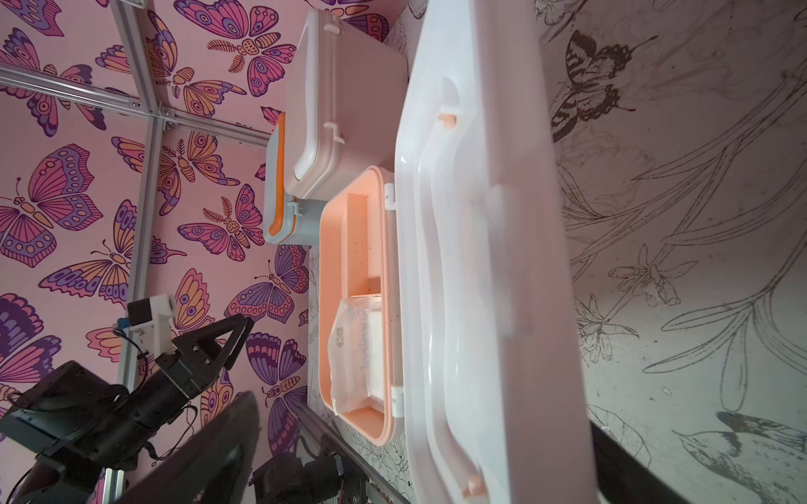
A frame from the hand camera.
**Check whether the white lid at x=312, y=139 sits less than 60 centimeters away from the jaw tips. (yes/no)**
yes

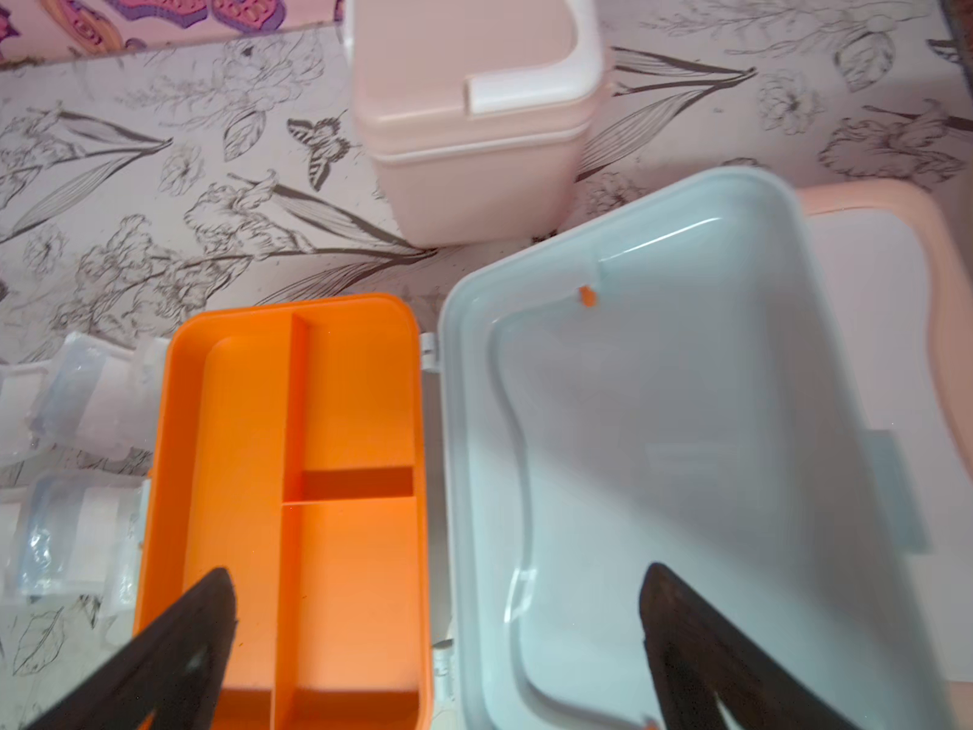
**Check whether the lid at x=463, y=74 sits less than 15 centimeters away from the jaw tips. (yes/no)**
no

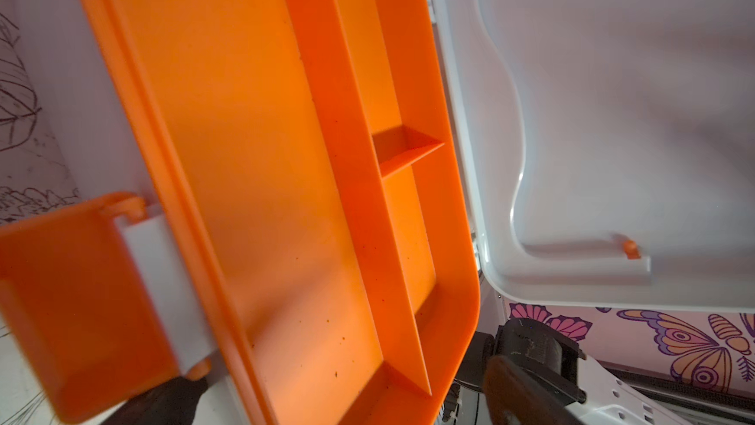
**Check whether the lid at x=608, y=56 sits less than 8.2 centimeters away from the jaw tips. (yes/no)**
no

